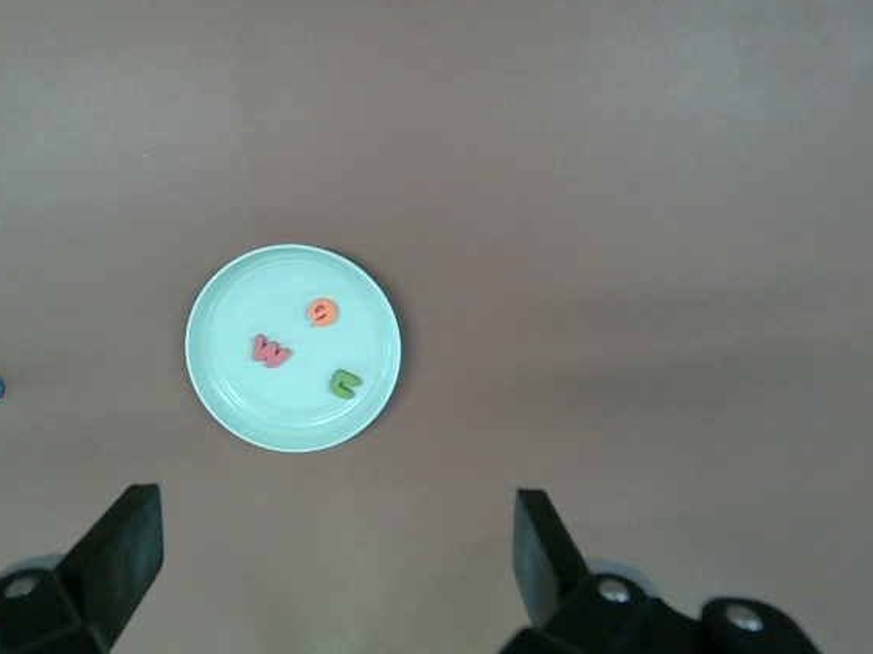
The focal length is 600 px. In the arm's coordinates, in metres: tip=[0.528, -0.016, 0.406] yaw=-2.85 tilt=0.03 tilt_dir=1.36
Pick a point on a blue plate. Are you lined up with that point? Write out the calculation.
Blue plate: at (297, 401)
Where the gripper would land: (373, 287)
Gap right in the picture ~ -0.076 m
Gap up in the picture ~ -0.114 m
Picture right, in the arm's axes = (cos(yaw), sin(yaw)) = (cos(-2.85), sin(-2.85)) = (-0.958, -0.287)
Picture up, in the arm's axes = (-sin(yaw), cos(yaw)) = (0.287, -0.958)
Move = gap right * picture right + gap up * picture up = -0.076 * (-0.958, -0.287) + (-0.114) * (0.287, -0.958) = (0.040, 0.131) m
Target = tip + move = (0.528, -0.016) + (0.040, 0.131) = (0.568, 0.115) m
Length of the move = sqrt(0.040**2 + 0.131**2) = 0.137 m
Lined up (within 0.02 m)? 0.137 >= 0.02, so no
